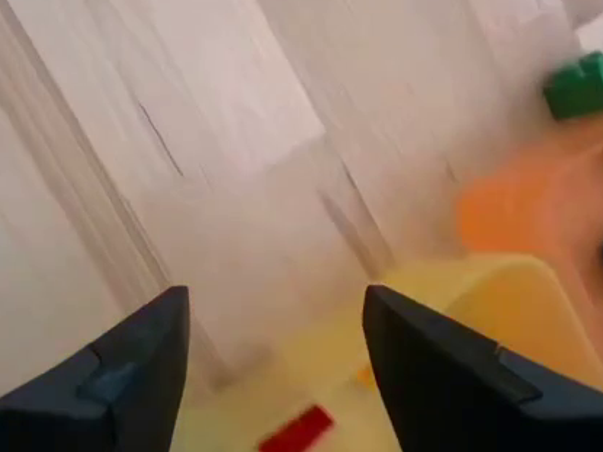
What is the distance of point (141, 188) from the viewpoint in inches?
7.67

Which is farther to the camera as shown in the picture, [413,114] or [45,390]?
[413,114]

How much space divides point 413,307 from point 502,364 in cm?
2.4

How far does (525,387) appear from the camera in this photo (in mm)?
65

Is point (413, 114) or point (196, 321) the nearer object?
point (196, 321)

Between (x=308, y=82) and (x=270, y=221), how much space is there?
65 mm

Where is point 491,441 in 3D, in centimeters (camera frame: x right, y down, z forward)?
(2.6, 3.0, 7.0)

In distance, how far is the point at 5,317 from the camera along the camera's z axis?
0.590 feet

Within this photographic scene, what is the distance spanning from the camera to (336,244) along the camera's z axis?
0.222m

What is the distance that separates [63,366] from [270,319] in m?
0.154

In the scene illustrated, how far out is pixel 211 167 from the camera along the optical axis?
0.668 feet

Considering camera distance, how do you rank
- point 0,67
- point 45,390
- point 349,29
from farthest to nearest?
point 349,29 → point 0,67 → point 45,390

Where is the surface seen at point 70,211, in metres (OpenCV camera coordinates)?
(-0.096, -0.006, 0.186)

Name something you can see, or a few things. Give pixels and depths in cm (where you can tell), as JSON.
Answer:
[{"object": "yellow bin", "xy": [503, 332]}, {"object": "red block", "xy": [295, 435], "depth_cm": 19.7}]

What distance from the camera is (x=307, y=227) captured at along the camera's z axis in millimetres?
218

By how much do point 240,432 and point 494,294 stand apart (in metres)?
0.119

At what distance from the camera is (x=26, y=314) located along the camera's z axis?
7.19 inches

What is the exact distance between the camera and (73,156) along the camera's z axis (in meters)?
0.186
